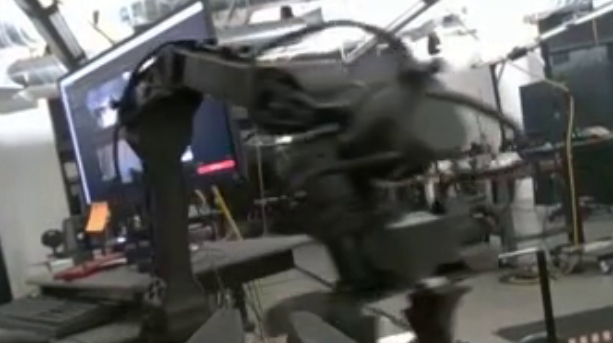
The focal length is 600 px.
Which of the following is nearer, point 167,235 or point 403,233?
point 403,233

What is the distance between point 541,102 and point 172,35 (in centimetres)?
449.2

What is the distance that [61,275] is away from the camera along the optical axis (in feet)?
4.399

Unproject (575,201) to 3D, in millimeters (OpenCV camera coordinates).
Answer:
(1982, 246, 4811)

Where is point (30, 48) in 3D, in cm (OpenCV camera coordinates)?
(-217.8, -97.7, 454.1)

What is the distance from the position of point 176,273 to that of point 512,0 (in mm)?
5220

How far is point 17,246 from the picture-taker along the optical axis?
465.0 centimetres

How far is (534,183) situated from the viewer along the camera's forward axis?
4968 mm

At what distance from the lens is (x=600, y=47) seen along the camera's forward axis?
17.020ft

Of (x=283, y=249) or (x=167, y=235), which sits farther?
(x=283, y=249)

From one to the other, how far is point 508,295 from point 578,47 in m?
2.135

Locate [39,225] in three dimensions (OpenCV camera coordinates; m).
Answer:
(-2.247, 0.449, 4.742)

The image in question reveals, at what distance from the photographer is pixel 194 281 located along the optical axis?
718mm

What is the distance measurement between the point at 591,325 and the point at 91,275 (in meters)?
3.043

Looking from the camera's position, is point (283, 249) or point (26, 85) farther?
point (26, 85)

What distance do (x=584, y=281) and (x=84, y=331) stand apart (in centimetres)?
412.4

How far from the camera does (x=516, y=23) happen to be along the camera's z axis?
5.358 meters

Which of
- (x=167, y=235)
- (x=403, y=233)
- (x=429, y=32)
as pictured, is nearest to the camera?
(x=403, y=233)

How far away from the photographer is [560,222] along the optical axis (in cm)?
488.8

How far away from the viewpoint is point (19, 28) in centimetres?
423.2

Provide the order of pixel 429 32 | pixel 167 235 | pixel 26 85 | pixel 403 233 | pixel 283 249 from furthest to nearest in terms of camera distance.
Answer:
pixel 429 32 → pixel 26 85 → pixel 283 249 → pixel 167 235 → pixel 403 233

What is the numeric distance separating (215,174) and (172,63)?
571mm

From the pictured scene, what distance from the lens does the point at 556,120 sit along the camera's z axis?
16.868 ft
